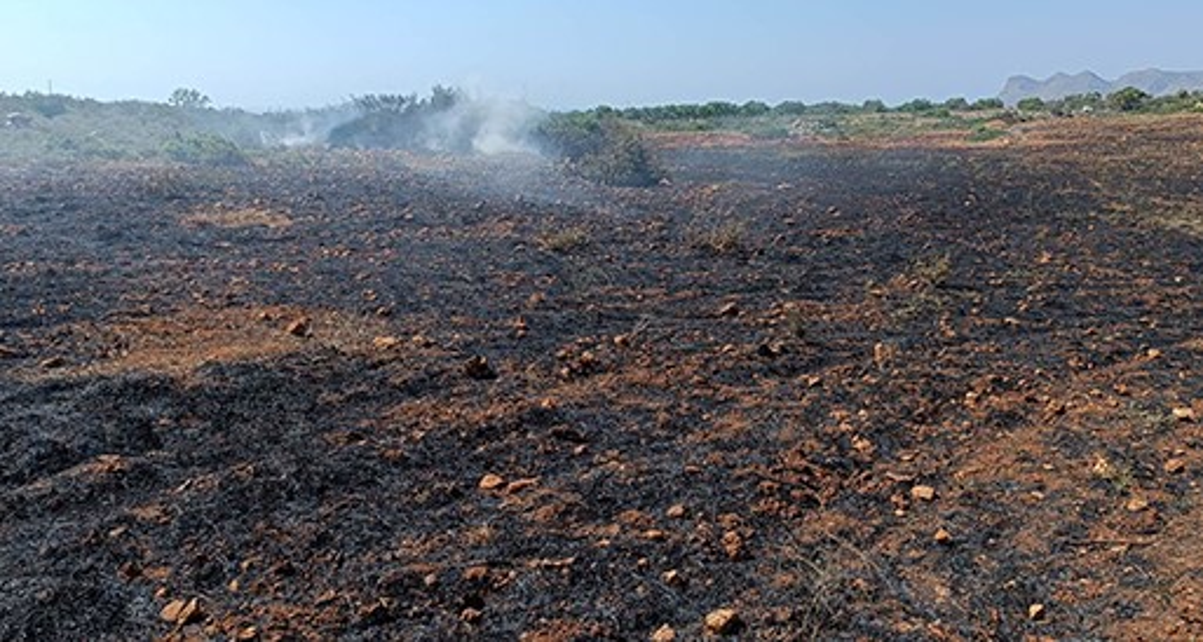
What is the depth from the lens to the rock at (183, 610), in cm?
291.6
